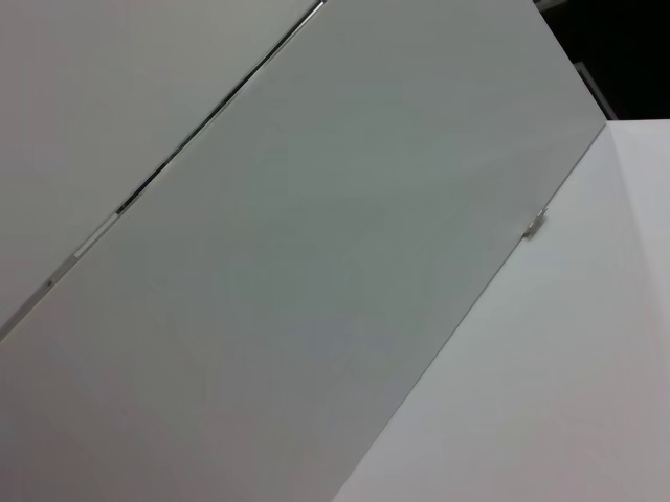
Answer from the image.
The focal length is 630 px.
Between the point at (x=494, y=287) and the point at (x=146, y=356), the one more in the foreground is the point at (x=146, y=356).
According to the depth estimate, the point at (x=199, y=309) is 25 inches from the camera.
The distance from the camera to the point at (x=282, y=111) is 27 inches.
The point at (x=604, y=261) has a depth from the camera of 30 inches.
